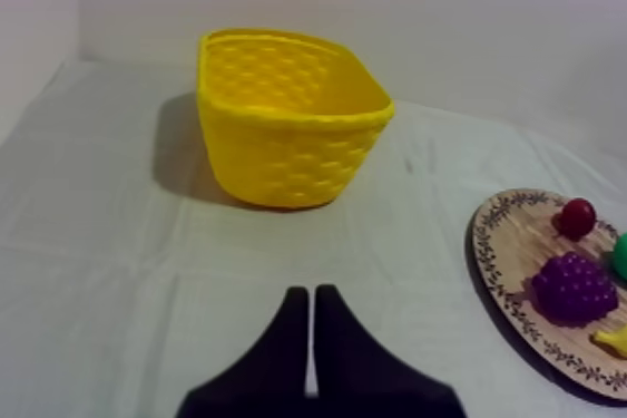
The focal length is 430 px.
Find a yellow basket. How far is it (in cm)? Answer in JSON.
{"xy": [306, 147], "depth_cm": 37.6}
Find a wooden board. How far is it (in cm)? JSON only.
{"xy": [517, 241], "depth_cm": 45.9}
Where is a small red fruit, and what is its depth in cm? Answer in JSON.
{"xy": [577, 219], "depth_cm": 46.9}
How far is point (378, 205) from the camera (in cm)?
47.1
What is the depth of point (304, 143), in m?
0.370
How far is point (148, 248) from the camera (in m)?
0.366
